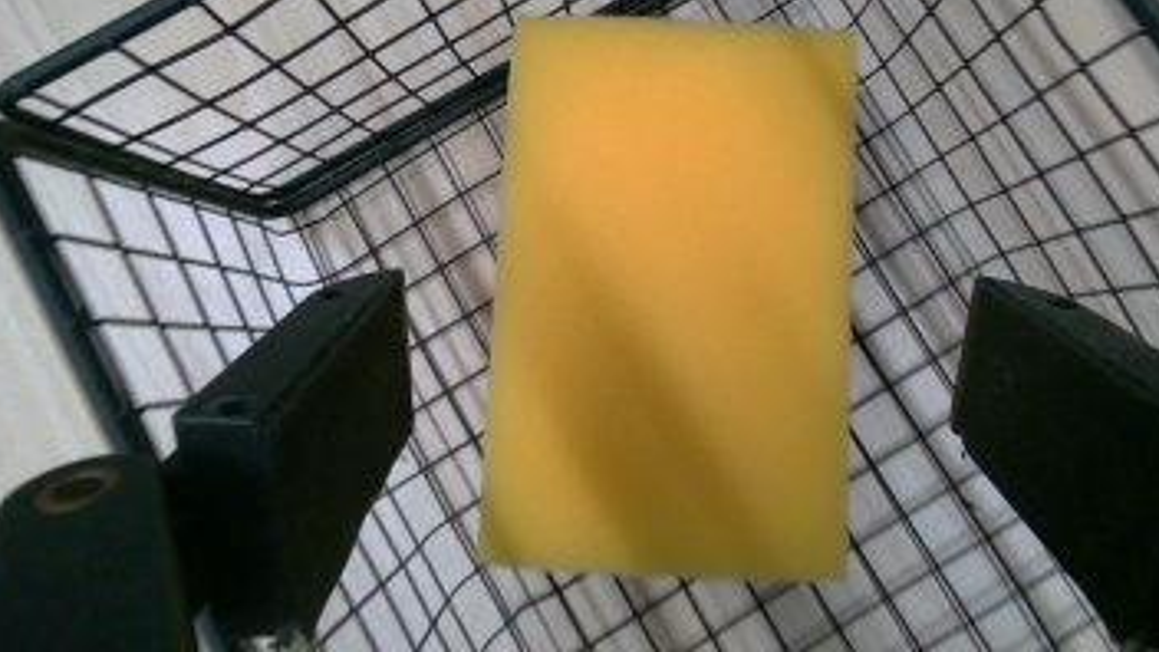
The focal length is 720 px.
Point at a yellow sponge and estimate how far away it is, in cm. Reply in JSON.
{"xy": [673, 334], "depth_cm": 13.7}
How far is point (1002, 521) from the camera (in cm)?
16.3
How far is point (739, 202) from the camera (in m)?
0.14
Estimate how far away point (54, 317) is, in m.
0.09
